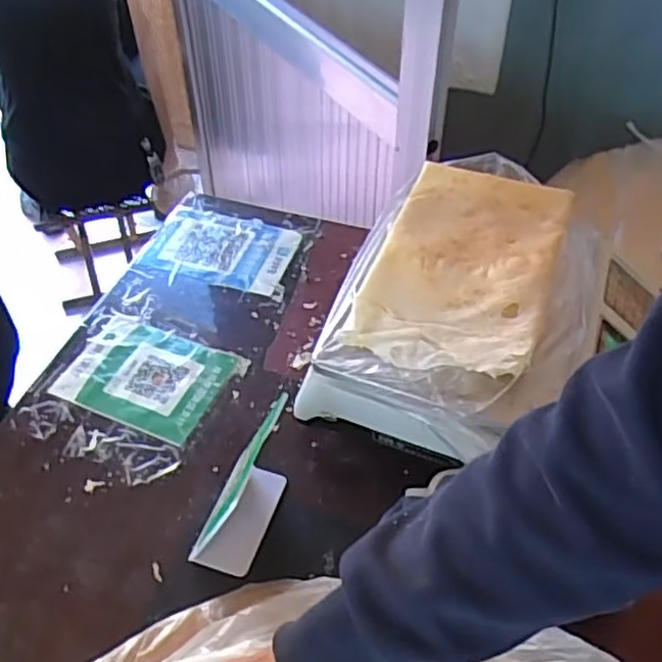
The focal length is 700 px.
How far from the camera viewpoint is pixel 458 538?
1.266 ft

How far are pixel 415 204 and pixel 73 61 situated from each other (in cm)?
117.0

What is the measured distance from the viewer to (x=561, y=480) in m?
0.362

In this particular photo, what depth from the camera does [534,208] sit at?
2.507 feet

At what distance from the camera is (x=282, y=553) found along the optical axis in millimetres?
662

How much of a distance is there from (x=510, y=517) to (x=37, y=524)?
0.486 metres

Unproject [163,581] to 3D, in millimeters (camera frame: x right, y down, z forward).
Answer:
(-152, 228, 637)

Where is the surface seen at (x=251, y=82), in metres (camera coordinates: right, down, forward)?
(-0.191, -0.601, 1.694)

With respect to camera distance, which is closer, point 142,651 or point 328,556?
point 142,651

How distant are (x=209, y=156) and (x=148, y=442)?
1331mm

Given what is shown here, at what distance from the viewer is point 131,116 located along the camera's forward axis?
1667 millimetres

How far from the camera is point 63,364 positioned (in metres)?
0.800

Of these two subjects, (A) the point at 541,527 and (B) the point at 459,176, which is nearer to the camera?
(A) the point at 541,527

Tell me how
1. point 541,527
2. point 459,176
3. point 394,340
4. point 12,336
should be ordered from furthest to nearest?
point 12,336
point 459,176
point 394,340
point 541,527

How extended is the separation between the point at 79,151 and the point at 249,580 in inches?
51.70

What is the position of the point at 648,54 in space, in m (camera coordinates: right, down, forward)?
(0.589, -0.514, 1.302)

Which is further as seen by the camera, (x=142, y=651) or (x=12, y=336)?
(x=12, y=336)

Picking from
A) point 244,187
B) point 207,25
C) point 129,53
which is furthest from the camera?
point 244,187

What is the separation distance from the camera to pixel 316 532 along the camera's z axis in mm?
677

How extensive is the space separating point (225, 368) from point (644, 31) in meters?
1.019

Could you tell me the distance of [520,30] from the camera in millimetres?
1331

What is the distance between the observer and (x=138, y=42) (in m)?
1.750

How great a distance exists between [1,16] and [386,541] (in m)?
1.498
